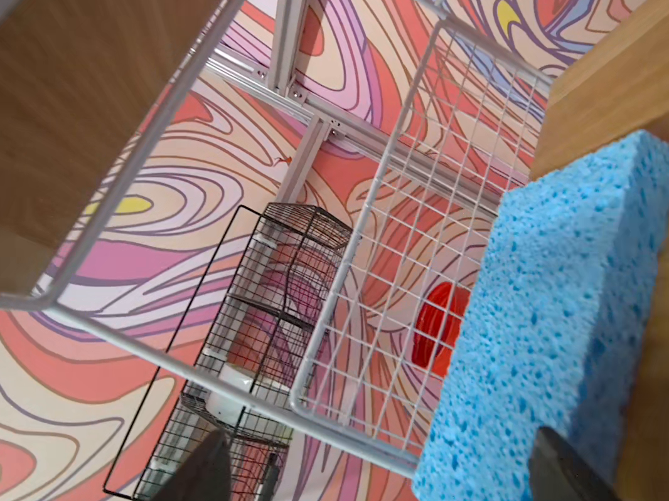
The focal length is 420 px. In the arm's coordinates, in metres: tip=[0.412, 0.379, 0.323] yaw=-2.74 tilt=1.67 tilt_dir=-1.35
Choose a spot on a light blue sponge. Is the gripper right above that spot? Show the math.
Light blue sponge: pixel (545, 357)
Where the gripper would land: (368, 452)
Error right in the image ≈ 0.028 m
Error up in the image ≈ 0.026 m
Image right, in the arm's axes = (cos(yaw), sin(yaw)) = (cos(-2.74), sin(-2.74)) = (-0.920, -0.391)
Image up, in the arm's axes = (-sin(yaw), cos(yaw)) = (0.391, -0.920)
Move = error right · image right + error up · image up = 0.028 · (-0.920, -0.391) + 0.026 · (0.391, -0.920) = (-0.016, -0.035) m
Target = tip + move = (0.412, 0.379) + (-0.016, -0.035) = (0.396, 0.344) m
Distance to move = √((-0.016)² + (-0.035)²) = 0.038 m
Lined up (within 0.02 m)? 0.038 ≥ 0.02, so no
